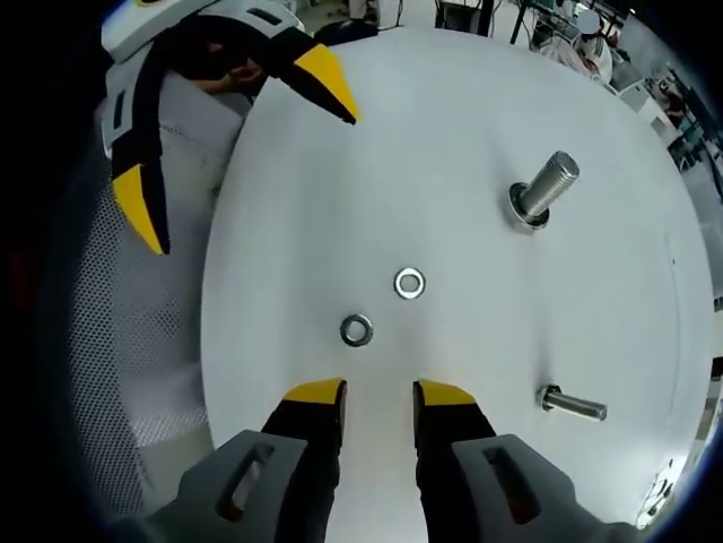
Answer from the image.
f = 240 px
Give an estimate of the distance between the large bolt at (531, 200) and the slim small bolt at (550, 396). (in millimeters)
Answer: It's about 126 millimeters.
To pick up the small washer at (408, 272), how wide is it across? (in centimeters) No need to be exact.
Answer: 2 centimeters, roughly.
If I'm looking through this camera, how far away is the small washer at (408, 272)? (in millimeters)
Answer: The depth is 143 millimeters.
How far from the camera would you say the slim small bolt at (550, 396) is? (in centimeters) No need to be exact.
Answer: It's roughly 11 centimeters from the lens.
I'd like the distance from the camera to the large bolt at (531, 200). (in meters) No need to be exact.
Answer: Estimated at 0.12 meters.
